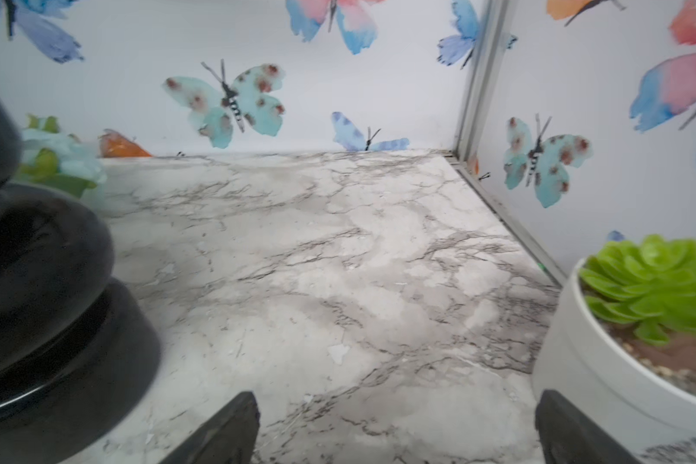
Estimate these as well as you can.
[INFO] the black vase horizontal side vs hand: left
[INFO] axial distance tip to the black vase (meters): 0.033
